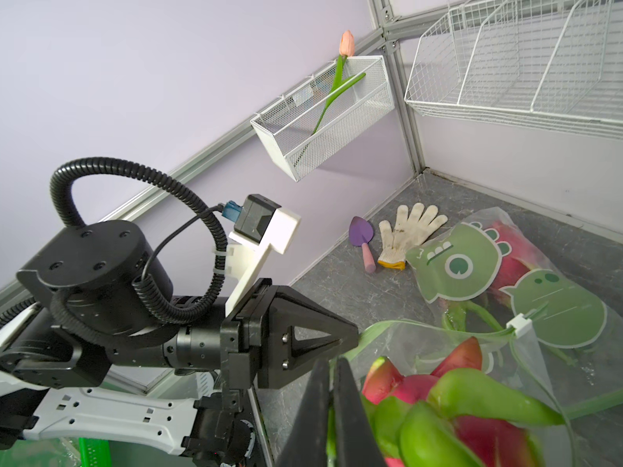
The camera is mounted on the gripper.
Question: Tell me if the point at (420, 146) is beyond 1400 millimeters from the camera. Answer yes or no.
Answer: No

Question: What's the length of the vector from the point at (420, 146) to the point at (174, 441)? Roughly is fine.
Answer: ~849 millimeters

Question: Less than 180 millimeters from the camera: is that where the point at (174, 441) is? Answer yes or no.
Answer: No

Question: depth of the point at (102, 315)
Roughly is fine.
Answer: ~176 millimeters

